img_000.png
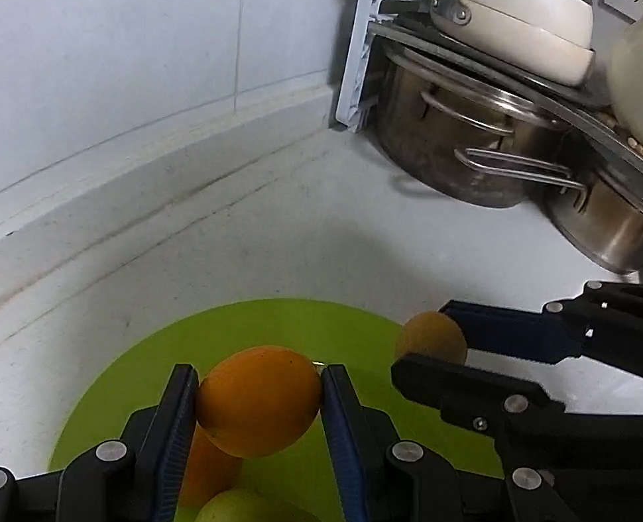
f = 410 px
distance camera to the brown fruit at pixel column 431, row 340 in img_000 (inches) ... 5
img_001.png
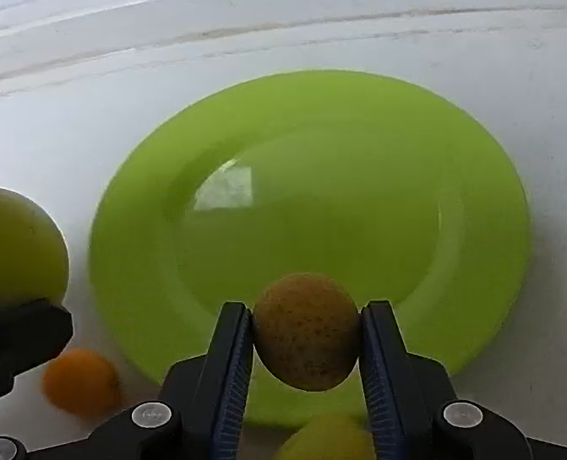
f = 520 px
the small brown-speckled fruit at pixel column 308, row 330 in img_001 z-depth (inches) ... 5
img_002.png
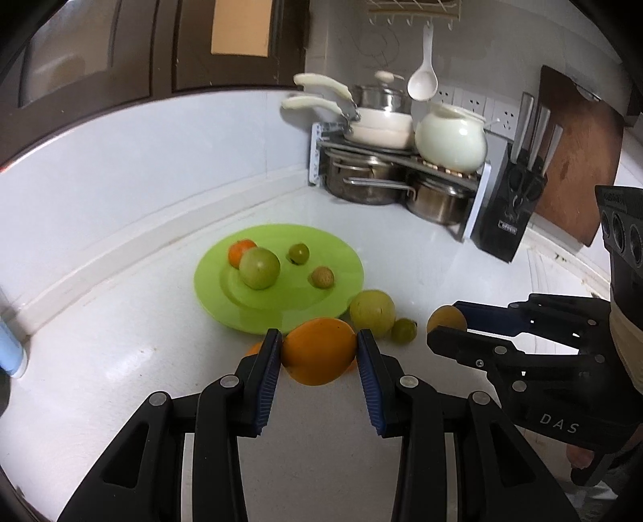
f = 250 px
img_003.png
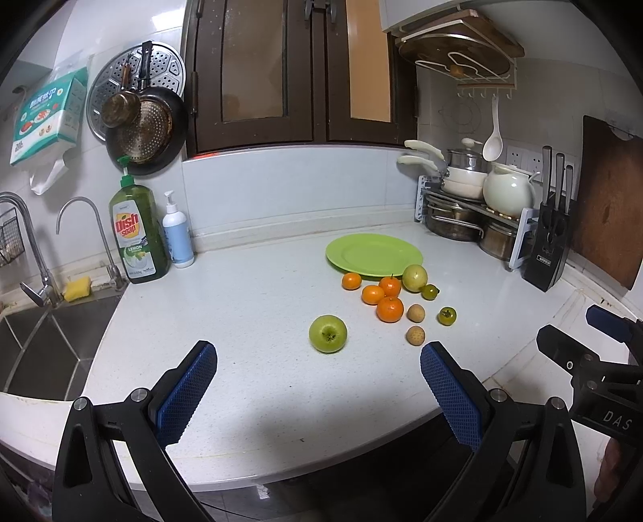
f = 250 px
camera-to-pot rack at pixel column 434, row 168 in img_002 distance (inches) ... 16
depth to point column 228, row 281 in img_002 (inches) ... 12
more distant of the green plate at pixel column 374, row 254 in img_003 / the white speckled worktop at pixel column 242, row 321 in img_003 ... green plate
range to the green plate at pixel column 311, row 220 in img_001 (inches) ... 10
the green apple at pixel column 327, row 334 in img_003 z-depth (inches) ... 12
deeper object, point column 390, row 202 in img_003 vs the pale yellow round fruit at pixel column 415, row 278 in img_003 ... point column 390, row 202 in img_003
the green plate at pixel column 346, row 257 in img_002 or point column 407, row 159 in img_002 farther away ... point column 407, row 159 in img_002
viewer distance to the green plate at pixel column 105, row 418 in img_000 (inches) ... 6
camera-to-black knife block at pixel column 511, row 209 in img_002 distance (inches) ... 14
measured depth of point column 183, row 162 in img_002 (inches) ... 14
